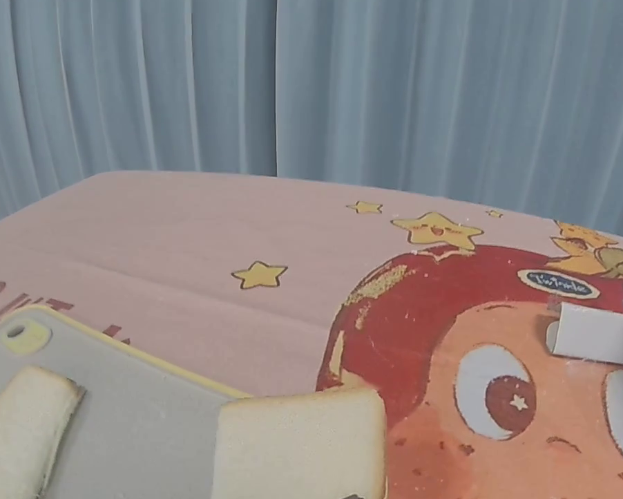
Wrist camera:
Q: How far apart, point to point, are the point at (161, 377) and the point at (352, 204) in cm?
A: about 26.4 centimeters
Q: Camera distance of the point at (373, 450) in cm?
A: about 8.8 centimeters
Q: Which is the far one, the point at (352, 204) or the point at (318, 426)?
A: the point at (352, 204)
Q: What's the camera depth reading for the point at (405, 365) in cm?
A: about 16.4 centimeters
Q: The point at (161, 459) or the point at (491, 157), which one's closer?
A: the point at (161, 459)
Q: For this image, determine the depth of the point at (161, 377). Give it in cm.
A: about 15.7 centimeters
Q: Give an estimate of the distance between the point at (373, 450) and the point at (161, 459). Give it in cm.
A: about 8.2 centimeters
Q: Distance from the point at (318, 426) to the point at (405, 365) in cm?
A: about 7.9 centimeters
